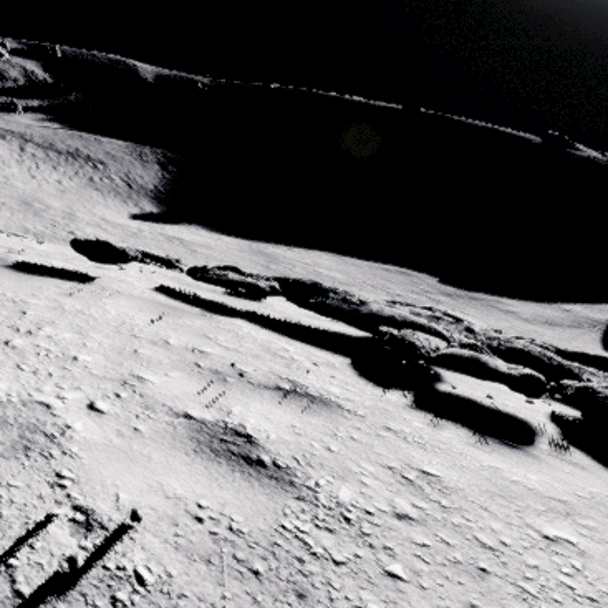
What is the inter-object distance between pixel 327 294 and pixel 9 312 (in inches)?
140

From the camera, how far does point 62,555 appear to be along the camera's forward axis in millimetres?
1531

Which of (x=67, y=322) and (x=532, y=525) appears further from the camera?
(x=67, y=322)

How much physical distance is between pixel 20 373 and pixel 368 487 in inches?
63.7

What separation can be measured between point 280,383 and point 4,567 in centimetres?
221

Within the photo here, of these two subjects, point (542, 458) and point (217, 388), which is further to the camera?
point (542, 458)

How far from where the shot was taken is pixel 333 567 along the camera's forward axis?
71.8 inches

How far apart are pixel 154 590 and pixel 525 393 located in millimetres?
3519

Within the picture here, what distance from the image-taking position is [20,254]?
19.8ft

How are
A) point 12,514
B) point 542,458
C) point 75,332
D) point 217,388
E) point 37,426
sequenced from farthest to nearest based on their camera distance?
point 542,458
point 75,332
point 217,388
point 37,426
point 12,514

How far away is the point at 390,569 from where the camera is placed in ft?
6.28

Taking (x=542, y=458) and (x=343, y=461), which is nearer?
(x=343, y=461)

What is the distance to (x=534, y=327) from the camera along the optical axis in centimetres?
4617

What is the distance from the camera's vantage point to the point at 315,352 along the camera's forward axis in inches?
197

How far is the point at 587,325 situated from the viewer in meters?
49.6

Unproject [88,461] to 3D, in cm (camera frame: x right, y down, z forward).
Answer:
(-76, 54, 193)

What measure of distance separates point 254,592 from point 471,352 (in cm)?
333

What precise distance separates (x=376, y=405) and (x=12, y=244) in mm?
5469

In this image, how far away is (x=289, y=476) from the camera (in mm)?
2280

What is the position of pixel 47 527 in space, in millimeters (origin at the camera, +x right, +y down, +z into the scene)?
(-742, 629, 1604)

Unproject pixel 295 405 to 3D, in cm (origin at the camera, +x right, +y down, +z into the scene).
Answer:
(-6, 56, 318)

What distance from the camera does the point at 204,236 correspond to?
196 ft

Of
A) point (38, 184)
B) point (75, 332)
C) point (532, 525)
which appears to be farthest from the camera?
point (38, 184)
